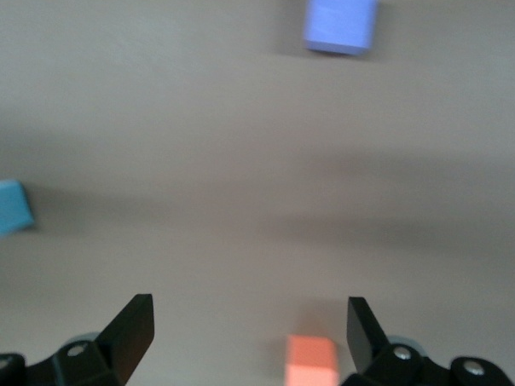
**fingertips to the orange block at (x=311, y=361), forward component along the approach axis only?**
25.2 cm

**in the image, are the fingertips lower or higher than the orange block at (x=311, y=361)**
higher

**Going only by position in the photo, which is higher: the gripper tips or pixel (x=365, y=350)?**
the gripper tips

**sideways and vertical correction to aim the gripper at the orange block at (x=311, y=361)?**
6.2 cm to the right, then 21.1 cm down

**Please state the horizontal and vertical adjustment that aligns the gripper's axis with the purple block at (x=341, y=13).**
7.5 cm to the right, then 20.2 cm up

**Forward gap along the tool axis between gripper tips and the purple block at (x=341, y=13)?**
17.0 cm

